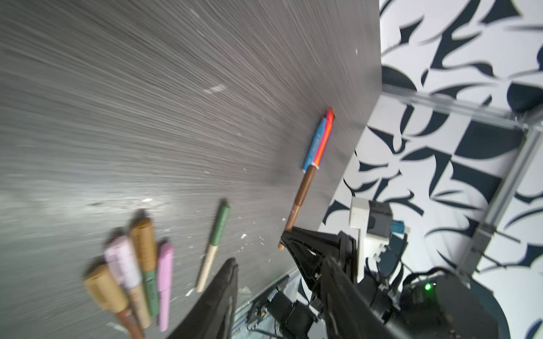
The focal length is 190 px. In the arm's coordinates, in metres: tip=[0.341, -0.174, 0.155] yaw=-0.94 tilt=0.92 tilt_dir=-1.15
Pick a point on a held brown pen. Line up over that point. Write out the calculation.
Held brown pen: pixel (300, 202)
Going straight down, the gripper lands at: (150, 162)
Offset right in the picture: about 0.125 m
Offset up in the picture: about -0.099 m
Picture right, in the arm's axes = (cos(yaw), sin(yaw)) = (cos(-0.94), sin(-0.94)) = (0.590, -0.808)
Picture up, in the arm's axes = (-sin(yaw), cos(yaw)) = (0.808, 0.590)
Move = offset right * picture right + offset up * picture up = 0.125 * (0.590, -0.808) + (-0.099) * (0.808, 0.590) = (-0.006, -0.159) m
Goal = tip + move = (0.341, -0.174) + (-0.006, -0.159) = (0.335, -0.333) m
Distance to move = sqrt((-0.006)^2 + (-0.159)^2) = 0.159 m
Lined up to begin with (within 0.02 m)? 0.159 >= 0.02, so no
